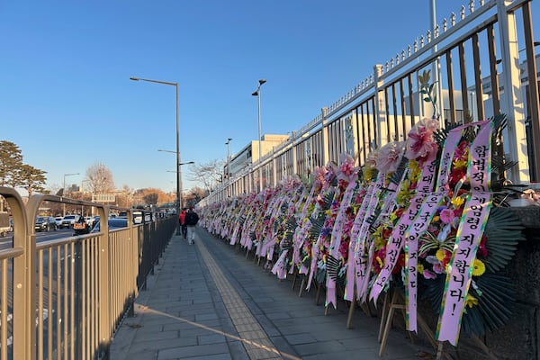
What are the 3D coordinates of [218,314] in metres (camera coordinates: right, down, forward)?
(-0.67, 1.75, 4.78)

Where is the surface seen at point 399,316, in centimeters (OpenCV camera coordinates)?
(135, 142, 384)

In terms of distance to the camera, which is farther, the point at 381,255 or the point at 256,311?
the point at 256,311

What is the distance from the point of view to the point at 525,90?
122 inches

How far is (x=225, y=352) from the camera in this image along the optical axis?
3.48m

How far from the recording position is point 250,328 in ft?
13.7

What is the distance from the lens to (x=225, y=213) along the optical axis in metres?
14.4

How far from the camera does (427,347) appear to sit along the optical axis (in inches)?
132

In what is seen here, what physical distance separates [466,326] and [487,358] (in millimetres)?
531

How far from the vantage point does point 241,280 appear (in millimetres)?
7168

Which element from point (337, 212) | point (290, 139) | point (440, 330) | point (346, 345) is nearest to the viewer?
point (440, 330)

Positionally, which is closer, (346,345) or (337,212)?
(346,345)

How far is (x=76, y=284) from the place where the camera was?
235 centimetres

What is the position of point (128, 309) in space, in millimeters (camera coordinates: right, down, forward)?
(-1727, 1573, 4480)

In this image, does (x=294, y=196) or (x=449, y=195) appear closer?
(x=449, y=195)

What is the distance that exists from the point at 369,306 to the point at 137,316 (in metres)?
2.94

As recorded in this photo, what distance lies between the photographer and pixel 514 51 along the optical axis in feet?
9.72

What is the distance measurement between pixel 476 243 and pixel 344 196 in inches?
82.7

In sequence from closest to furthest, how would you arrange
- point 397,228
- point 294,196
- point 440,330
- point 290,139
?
point 440,330, point 397,228, point 294,196, point 290,139

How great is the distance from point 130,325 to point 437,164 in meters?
3.78

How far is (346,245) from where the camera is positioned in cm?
387

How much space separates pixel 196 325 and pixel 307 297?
191 centimetres

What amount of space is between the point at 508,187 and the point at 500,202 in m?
0.16
